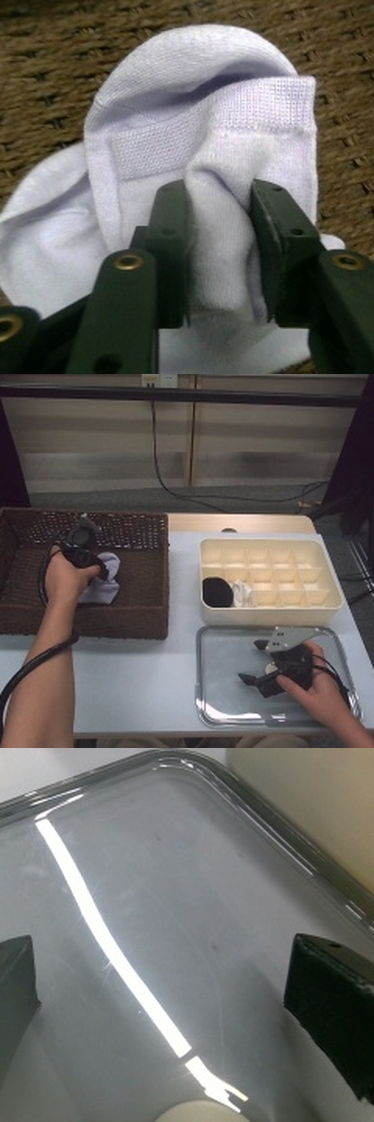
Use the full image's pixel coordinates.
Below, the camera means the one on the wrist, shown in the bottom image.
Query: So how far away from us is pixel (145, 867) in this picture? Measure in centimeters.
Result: Approx. 13.2 centimeters.
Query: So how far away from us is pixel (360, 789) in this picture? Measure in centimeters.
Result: Approx. 12.0 centimeters.
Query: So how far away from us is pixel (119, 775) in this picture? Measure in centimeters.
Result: Approx. 15.6 centimeters.
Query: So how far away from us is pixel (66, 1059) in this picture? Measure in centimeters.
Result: Approx. 9.4 centimeters.
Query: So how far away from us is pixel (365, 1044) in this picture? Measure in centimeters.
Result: Approx. 7.4 centimeters.
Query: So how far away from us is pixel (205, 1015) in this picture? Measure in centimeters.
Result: Approx. 10.7 centimeters.
